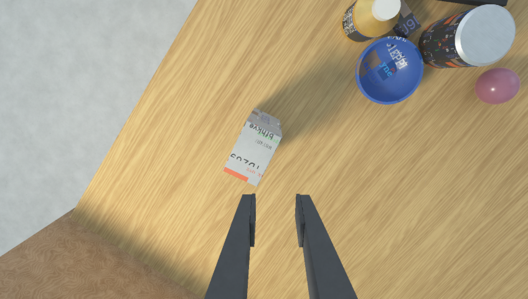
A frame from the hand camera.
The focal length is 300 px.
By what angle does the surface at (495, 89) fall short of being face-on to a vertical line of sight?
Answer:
Approx. 37°.
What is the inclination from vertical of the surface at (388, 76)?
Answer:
Approx. 90°.
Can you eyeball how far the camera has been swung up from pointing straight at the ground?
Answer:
Approx. 14°.
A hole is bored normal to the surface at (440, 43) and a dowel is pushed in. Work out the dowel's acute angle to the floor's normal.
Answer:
Approx. 90°.
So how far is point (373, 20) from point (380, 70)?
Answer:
Approx. 12.6 cm.
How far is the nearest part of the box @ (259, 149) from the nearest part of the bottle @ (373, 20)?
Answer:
Approx. 16.8 cm.
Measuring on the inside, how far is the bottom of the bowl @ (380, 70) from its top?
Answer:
Approx. 3.3 cm.
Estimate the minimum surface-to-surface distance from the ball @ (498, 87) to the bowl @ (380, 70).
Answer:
Approx. 9.2 cm.
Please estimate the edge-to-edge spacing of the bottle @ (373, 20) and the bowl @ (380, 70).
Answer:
Approx. 0.5 cm.
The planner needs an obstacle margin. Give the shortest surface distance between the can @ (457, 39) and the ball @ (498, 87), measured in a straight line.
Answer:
Approx. 3.7 cm.
